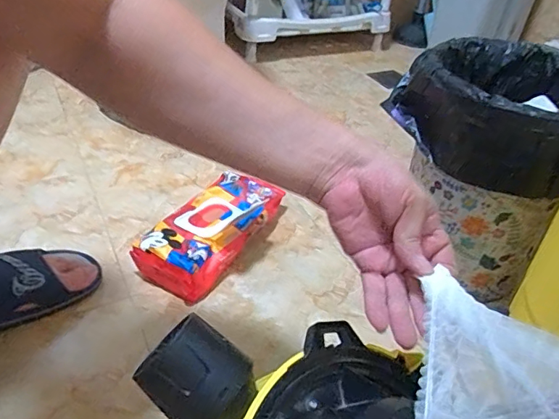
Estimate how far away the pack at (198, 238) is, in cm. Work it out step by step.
Edges: (249, 176), (156, 286)
Physical span ≈ 20.7 cm
Span in pixels = √((249 - 156)² + (286 - 176)²) = 144 px
Focal length ≈ 480 px
Distance from the camera = focal length × physical span / span in pixels = 480 × 20.7 / 144 = 69.0 cm
